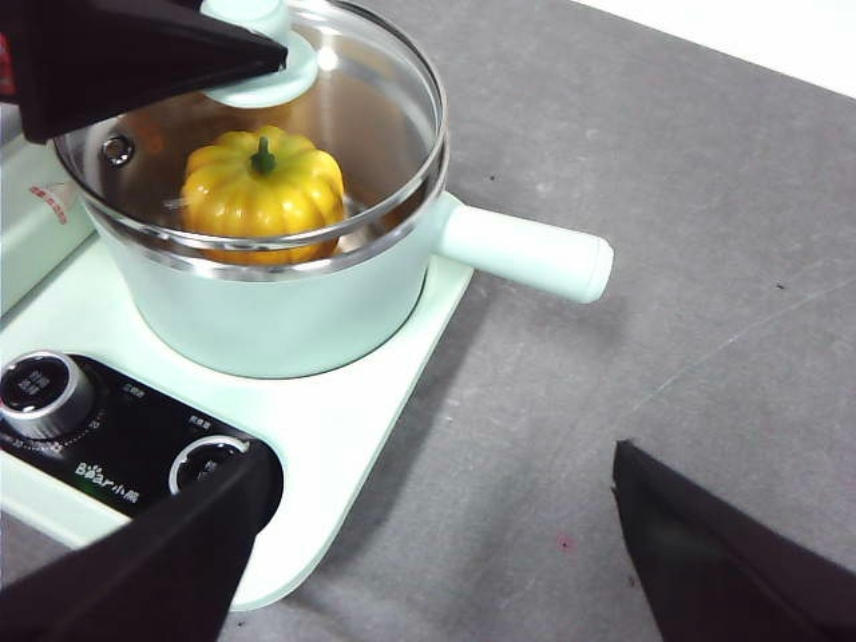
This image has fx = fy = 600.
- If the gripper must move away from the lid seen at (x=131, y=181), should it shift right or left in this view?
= right
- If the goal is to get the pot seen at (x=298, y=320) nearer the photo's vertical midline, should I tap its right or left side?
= left
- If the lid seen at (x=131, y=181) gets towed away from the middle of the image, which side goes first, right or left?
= left
